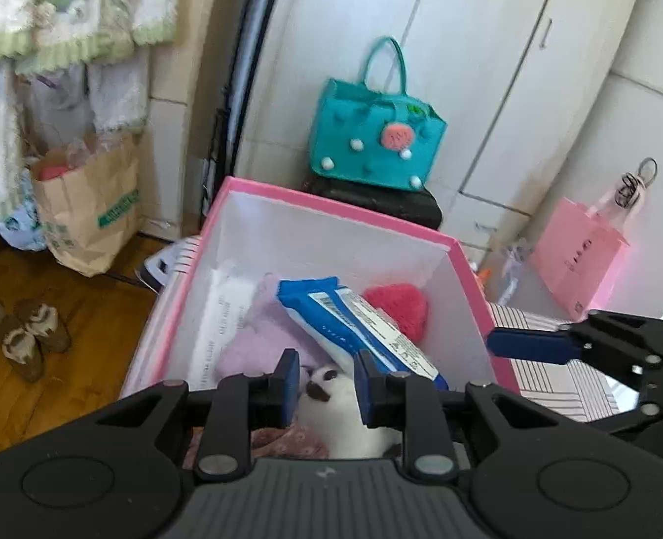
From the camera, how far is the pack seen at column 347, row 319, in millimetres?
roughly 223 mm
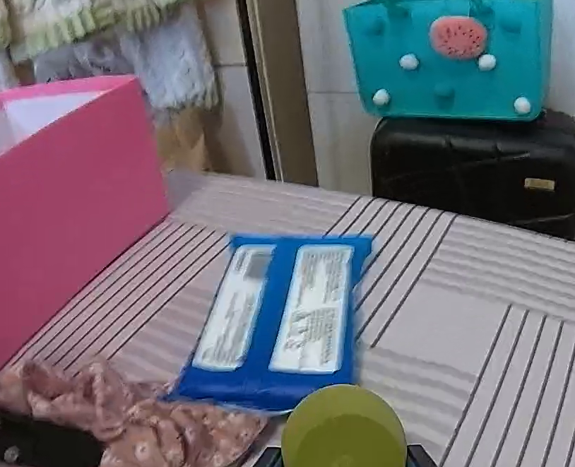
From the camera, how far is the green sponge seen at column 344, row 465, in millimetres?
roughly 125 mm
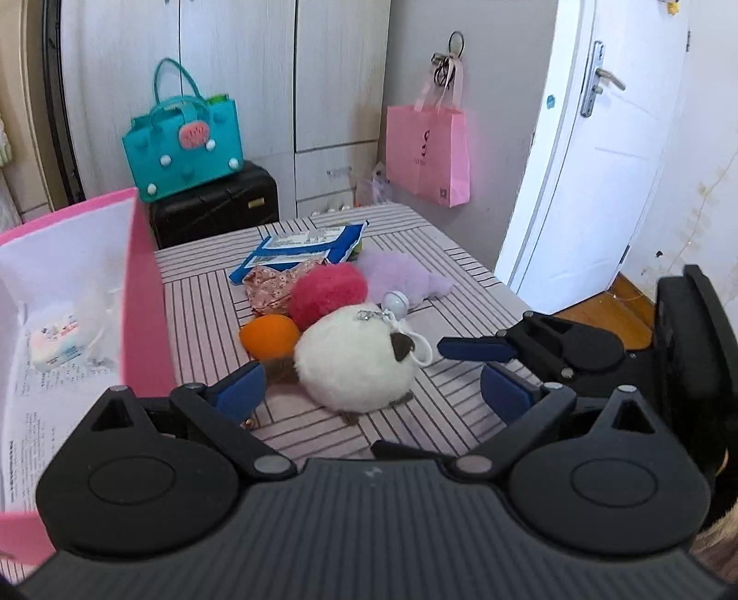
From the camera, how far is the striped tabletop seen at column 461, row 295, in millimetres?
roughly 356 mm
